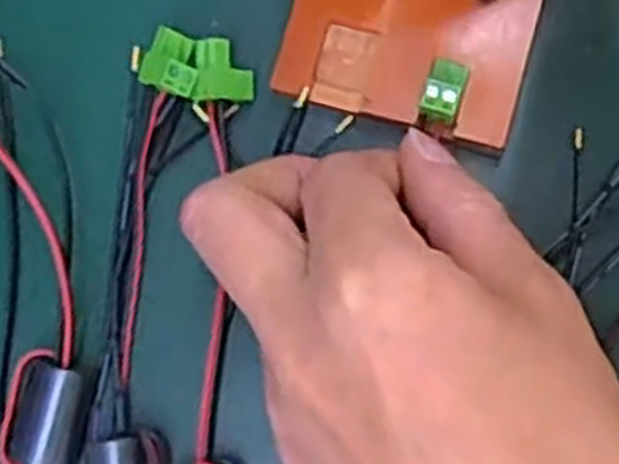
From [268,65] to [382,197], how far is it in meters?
0.079

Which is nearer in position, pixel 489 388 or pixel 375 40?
pixel 489 388

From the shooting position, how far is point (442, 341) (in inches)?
9.71

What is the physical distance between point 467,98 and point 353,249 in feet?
0.288

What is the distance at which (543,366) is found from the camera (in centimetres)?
25.4

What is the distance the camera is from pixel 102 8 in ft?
1.153

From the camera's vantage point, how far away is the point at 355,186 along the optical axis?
0.279 metres

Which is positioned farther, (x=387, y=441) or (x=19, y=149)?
(x=19, y=149)

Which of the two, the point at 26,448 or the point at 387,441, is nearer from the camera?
the point at 387,441

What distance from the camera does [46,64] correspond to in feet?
1.146

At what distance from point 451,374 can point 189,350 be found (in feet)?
0.374

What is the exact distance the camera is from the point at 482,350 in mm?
249

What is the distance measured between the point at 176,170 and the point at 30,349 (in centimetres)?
6.7

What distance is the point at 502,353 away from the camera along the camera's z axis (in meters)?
0.251

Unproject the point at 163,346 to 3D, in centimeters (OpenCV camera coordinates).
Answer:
(-4.3, 3.4, 33.7)

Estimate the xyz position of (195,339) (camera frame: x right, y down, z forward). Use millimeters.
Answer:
(-34, 32, 338)

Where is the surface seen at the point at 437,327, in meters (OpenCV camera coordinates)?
(0.029, 0.021, 0.247)

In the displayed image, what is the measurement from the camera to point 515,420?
24.5 centimetres

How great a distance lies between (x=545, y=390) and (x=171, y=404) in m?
0.127

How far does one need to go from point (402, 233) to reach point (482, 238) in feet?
0.095

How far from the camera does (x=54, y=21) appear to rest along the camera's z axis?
35.2 centimetres
